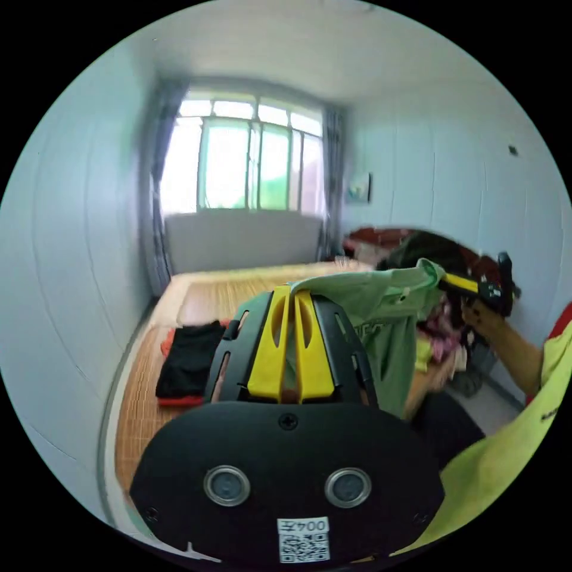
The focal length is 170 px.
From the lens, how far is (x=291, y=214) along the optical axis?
252.5 centimetres

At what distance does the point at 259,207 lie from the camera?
233.4cm

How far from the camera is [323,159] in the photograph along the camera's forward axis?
7.504ft

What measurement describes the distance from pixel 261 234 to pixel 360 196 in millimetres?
1689

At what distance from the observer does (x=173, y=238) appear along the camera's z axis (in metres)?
1.939

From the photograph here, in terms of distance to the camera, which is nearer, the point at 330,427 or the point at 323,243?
the point at 330,427

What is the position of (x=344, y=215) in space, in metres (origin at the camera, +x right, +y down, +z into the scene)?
(1.023, -1.349, 2.702)

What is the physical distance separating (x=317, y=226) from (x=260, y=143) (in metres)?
1.682

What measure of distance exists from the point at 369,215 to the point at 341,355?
2.779m

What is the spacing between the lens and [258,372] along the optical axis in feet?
0.219

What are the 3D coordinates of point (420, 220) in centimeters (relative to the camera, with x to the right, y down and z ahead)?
(162.0, -86.2, 153.8)

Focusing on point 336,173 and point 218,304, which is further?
point 336,173

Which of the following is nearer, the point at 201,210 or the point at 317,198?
the point at 201,210

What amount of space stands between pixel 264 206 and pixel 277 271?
1.232 m

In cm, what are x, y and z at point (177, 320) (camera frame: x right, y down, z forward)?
(-63.4, 16.6, 84.6)

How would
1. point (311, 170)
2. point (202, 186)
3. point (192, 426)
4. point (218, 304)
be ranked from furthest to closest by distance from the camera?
point (311, 170)
point (202, 186)
point (218, 304)
point (192, 426)

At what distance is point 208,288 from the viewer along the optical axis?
1.337 m

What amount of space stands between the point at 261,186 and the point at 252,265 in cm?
123.5

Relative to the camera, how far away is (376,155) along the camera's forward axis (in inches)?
70.03

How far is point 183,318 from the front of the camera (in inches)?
34.56

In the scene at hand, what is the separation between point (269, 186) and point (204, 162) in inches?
40.57

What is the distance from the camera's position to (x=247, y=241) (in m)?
2.410

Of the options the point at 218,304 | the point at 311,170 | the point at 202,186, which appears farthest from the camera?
the point at 311,170
